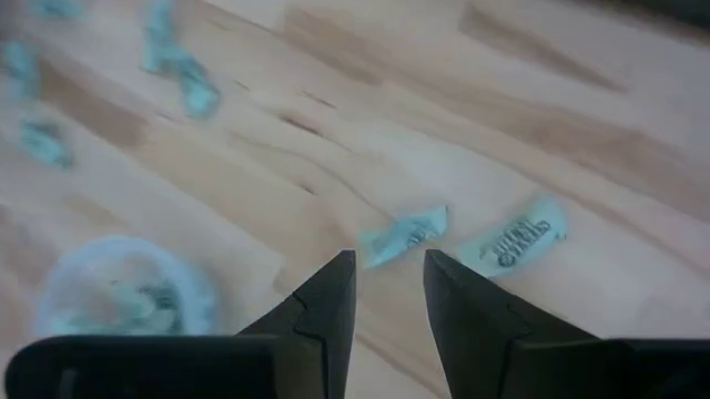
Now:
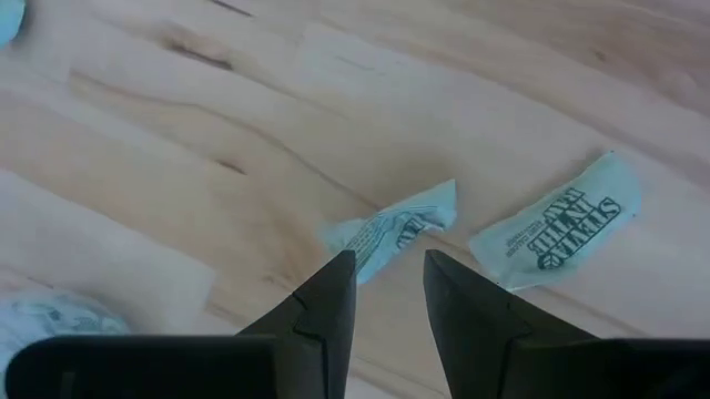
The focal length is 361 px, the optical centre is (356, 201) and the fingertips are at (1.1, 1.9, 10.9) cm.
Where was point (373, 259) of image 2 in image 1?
[389, 249]
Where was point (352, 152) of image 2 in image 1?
[383, 185]
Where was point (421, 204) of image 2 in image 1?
[423, 219]
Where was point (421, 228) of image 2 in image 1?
[423, 236]
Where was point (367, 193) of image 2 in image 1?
[390, 211]
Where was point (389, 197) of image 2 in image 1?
[404, 215]
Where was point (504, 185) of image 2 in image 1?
[477, 212]
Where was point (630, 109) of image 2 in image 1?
[556, 171]
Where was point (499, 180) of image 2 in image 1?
[475, 208]
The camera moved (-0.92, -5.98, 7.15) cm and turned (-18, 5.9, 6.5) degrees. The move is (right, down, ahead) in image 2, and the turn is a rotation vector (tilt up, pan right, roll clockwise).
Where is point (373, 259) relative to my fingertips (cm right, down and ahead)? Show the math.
Match in image 1: (389, 249)
Lens distortion: small
With the camera's turn undone = (389, 249) rotated by (18, -5.9, -6.5) degrees = (350, 133)
Disparity in y = 133 - 259 = -126 px
Pixels from centre = 133 - 201 = -68 px
Depth = (focal length * move down - pixels from centre * move ahead) / disparity = (361 * (-5.98) - (-68) * 7.15) / (-126) = (-2158.78 - (-486.2)) / (-126) = -1672.58 / (-126) = 13.3 cm
Right of the camera = (x - centre x) * depth / focal length = (373 - 356) * 13.3 / 361 = 0.6 cm
Down from the camera = (y - centre y) * depth / focal length = (259 - 201) * 13.3 / 361 = 2.1 cm
From the fingertips = (right, down, depth) - fingertips = (0.6, 2.1, 13.3) - (1.1, 1.9, 10.9) = (-0.5, 0.2, 2.4) cm
Between the fingers? no
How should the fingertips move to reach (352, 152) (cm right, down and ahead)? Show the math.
Match in image 1: (383, 185)
Lens distortion: small
With the camera's turn undone = (383, 185) rotated by (18, -5.9, -6.5) degrees = (337, 65)
Disparity in y = 65 - 152 = -87 px
Pixels from centre = 65 - 201 = -136 px
Depth = (focal length * move down - pixels from centre * move ahead) / disparity = (361 * (-5.98) - (-136) * 7.15) / (-87) = (-2158.78 - (-972.4)) / (-87) = -1186.38 / (-87) = 13.6 cm
Right of the camera = (x - centre x) * depth / focal length = (352 - 356) * 13.6 / 361 = -0.2 cm
Down from the camera = (y - centre y) * depth / focal length = (152 - 201) * 13.6 / 361 = -1.8 cm
From the fingertips = (right, down, depth) - fingertips = (-0.2, -1.8, 13.6) - (1.1, 1.9, 10.9) = (-1.3, -3.7, 2.7) cm
Between the fingers? no
